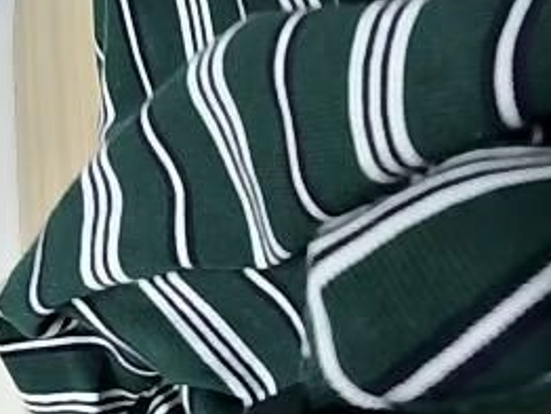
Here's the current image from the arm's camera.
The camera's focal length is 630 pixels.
Does the camera see pixel [211, 19] from a shorter distance than pixel [499, 43]? No.
Does the camera see pixel [114, 370] from a shorter distance than pixel [236, 343]? No.
Does the camera see pixel [369, 387] from a shorter distance than pixel [215, 368]? Yes.
distance from camera to pixel [200, 177], in centimeters? Use a full sentence. The range from the camera to pixel [200, 177] is 12.9cm.
Kindly provide the distance between pixel [200, 177] and pixel [211, 19]. Answer in centimeters. Use a full sentence. The straight-line distance between pixel [200, 177] and pixel [211, 19] is 5.7cm.
